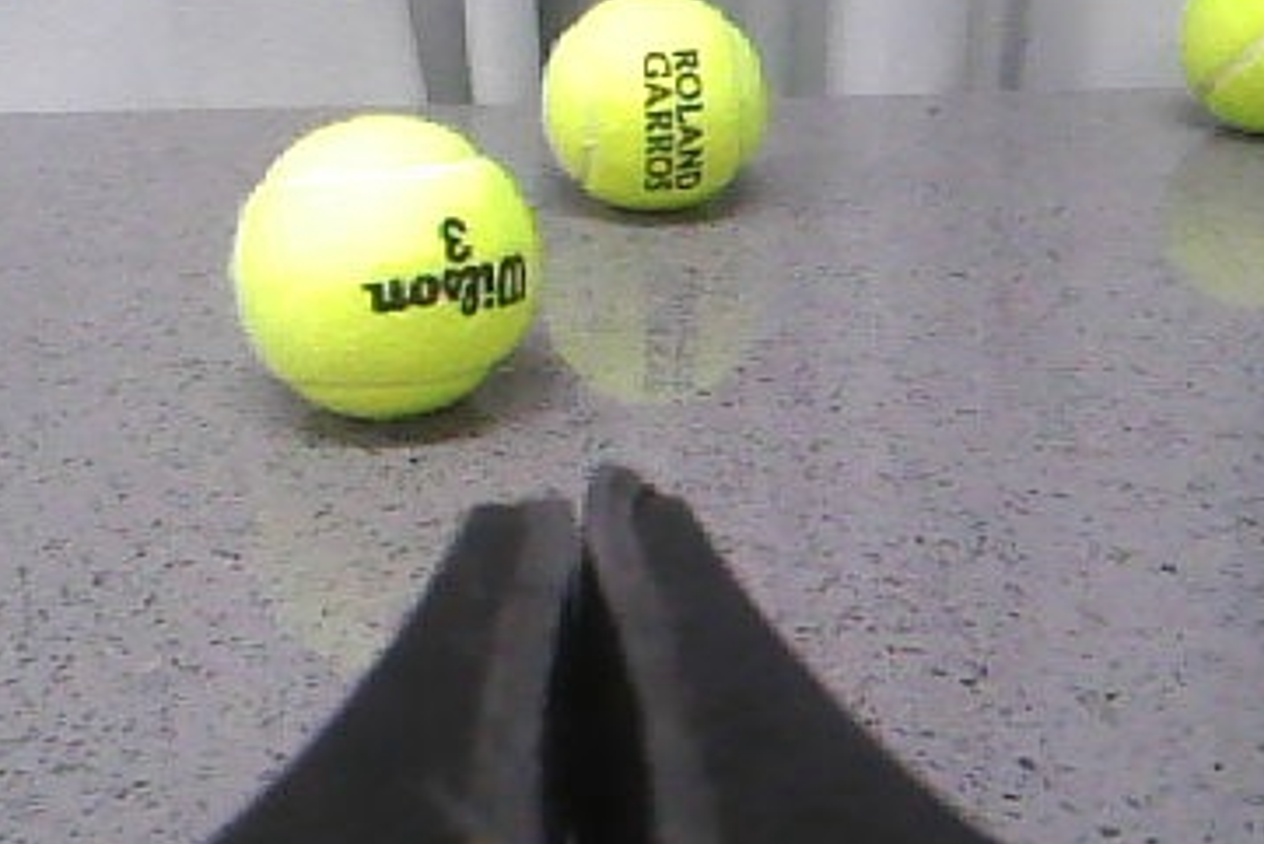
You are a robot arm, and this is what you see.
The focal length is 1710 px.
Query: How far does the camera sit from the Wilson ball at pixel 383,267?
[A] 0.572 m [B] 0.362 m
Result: B
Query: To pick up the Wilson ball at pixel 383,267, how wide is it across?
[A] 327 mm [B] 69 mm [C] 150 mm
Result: B
